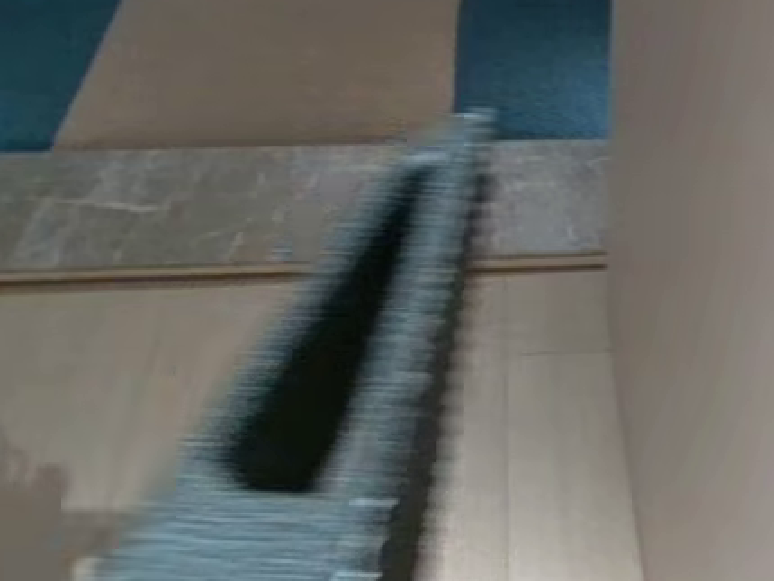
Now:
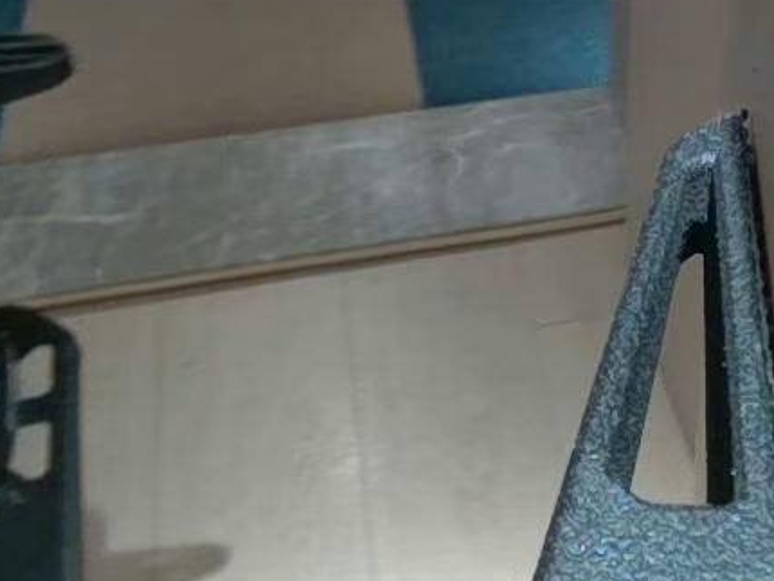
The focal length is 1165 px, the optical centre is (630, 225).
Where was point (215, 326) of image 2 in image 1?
[210, 316]
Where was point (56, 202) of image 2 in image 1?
[95, 188]
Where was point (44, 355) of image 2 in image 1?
out of view
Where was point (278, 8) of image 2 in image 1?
[337, 38]
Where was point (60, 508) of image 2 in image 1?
out of view
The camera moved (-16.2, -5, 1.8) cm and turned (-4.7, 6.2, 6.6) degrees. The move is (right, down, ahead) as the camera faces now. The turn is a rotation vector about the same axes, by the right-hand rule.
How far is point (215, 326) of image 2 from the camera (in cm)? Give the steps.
Match in image 1: (210, 316)
Lens distortion: small
Without the rotation = (210, 316) rotated by (4.7, -6.2, -6.6) degrees = (72, 279)
Parallax in x = 72 - 215 = -143 px
Pixels from centre = 72 - 630 = -558 px
Depth = (focal length × move right - pixels from centre × move ahead) / parallax = (1165 × (-16.2) - (-558) × 1.8) / (-143) = (-18873 - (-1004.4)) / (-143) = -17868.6 / (-143) = 125.0 cm
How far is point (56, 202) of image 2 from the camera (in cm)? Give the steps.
Match in image 1: (95, 188)
Lens distortion: small
Without the rotation = (95, 188) rotated by (4.7, -6.2, -6.6) degrees = (-75, 160)
Parallax in x = -75 - 56 = -131 px
Pixels from centre = -75 - 630 = -705 px
Depth = (focal length × move right - pixels from centre × move ahead) / parallax = (1165 × (-16.2) - (-705) × 1.8) / (-131) = (-18873 - (-1269)) / (-131) = -17604 / (-131) = 134.4 cm
